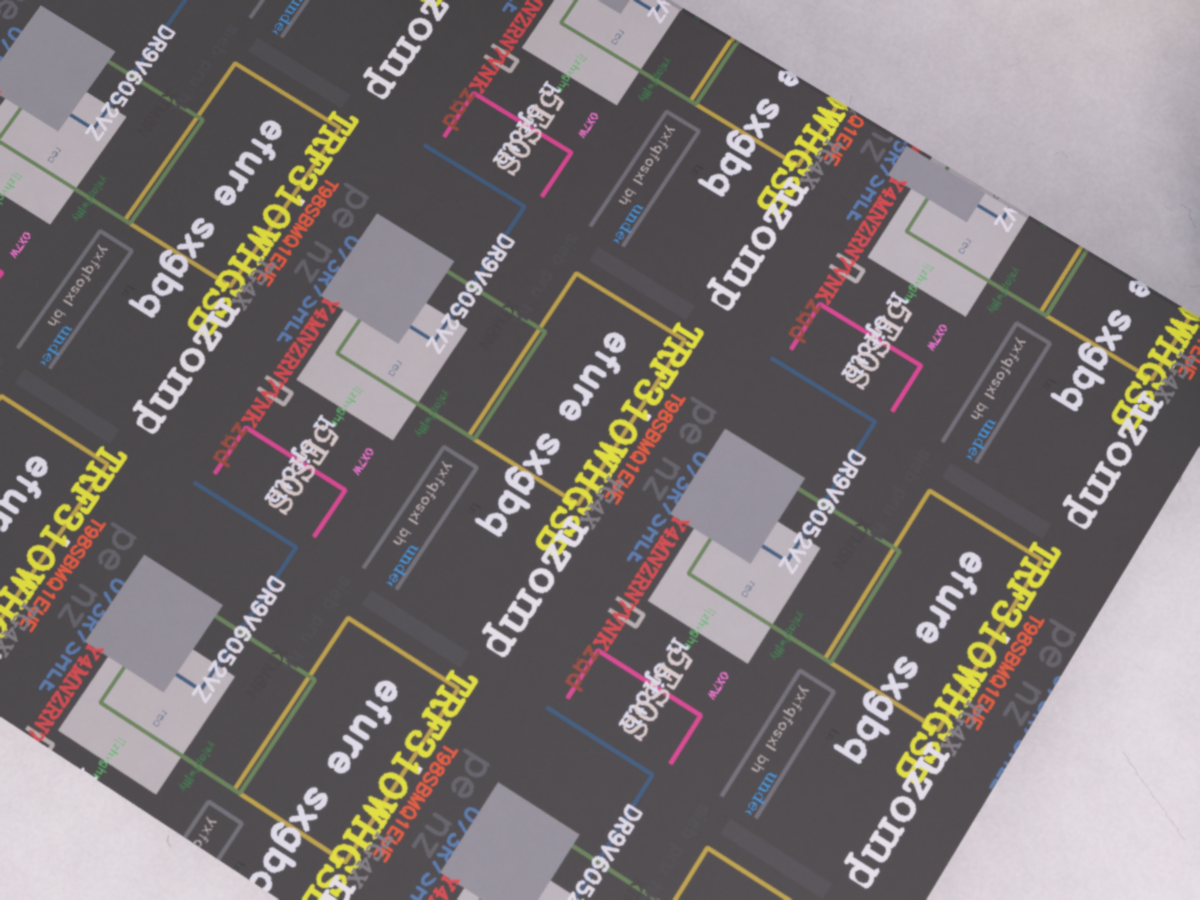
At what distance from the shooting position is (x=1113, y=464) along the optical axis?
0.414 m

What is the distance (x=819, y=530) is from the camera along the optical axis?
1.352ft

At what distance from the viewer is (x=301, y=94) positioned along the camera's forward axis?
1.401 feet

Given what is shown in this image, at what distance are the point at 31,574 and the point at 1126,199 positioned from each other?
19.6 centimetres

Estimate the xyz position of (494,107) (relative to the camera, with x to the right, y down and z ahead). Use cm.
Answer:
(-1.7, -5.6, 42.7)

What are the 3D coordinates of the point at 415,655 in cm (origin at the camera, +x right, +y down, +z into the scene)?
(-2.9, 3.2, 40.8)

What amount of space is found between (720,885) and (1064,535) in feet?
0.253

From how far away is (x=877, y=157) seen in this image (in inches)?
16.73

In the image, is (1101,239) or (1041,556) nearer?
(1041,556)

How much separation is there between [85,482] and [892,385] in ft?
0.423

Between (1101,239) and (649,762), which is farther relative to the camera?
(1101,239)

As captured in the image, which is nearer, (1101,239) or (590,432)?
(590,432)

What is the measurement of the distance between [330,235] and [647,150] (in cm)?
5.3

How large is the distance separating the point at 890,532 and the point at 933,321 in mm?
35

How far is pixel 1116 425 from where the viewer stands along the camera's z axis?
416 millimetres

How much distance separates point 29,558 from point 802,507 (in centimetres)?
12.2

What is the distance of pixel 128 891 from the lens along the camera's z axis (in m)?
0.428

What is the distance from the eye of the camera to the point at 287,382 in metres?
0.417

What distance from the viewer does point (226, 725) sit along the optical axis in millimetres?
406

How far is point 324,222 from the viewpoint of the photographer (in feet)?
1.386

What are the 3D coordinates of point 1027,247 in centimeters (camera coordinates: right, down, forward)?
(6.9, -3.3, 42.2)
